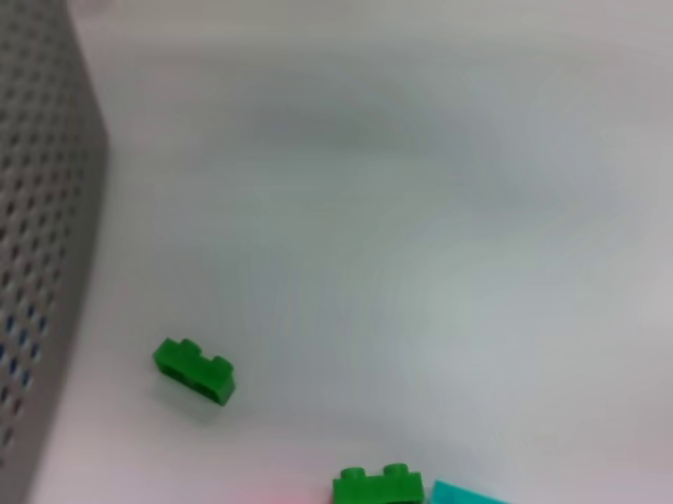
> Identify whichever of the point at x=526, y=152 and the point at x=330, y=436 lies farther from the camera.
the point at x=526, y=152
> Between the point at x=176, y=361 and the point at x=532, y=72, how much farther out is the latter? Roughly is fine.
~0.11m
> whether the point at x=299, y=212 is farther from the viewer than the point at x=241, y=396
yes
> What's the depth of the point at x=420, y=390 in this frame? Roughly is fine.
~0.26m
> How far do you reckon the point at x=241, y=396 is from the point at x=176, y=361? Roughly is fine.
~0.03m
